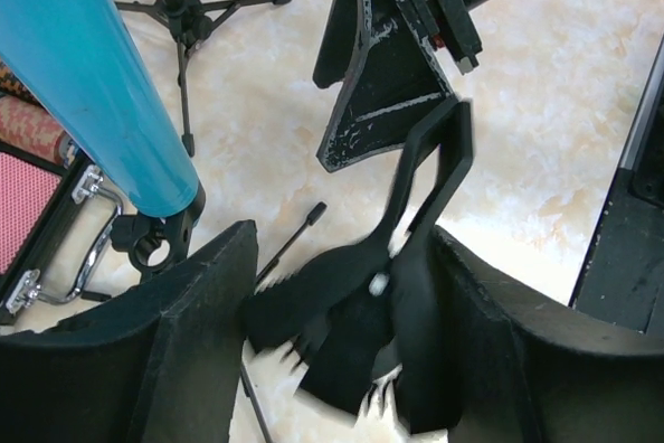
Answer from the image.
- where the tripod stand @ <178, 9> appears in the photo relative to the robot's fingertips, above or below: above
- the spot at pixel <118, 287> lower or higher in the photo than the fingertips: lower
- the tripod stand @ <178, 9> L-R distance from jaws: 14 cm to the left
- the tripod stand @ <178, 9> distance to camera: 41 cm
